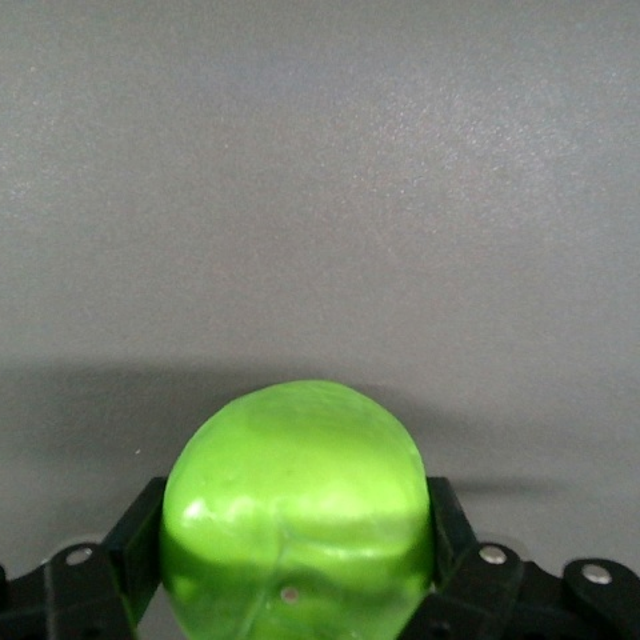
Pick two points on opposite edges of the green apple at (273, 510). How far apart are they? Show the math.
Physical size ≈ 6.6 cm
Edges: (163, 510), (428, 510)
Size in the image = 428 − 163 = 265 px
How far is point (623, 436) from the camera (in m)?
0.184
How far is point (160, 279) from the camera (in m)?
0.179
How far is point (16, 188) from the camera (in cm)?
17.7
